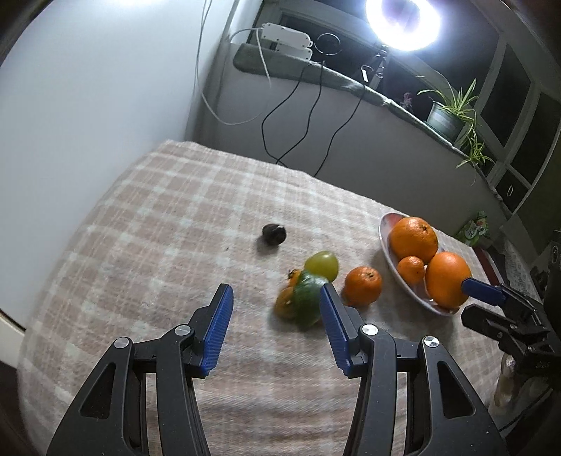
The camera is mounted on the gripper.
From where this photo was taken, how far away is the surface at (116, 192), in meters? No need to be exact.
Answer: 0.20m
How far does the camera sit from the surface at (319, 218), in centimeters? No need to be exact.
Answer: 28cm
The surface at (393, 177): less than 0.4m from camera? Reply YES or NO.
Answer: NO
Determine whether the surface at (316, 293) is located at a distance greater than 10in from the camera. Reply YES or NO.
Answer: NO
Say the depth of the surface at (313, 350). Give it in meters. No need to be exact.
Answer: 0.15m
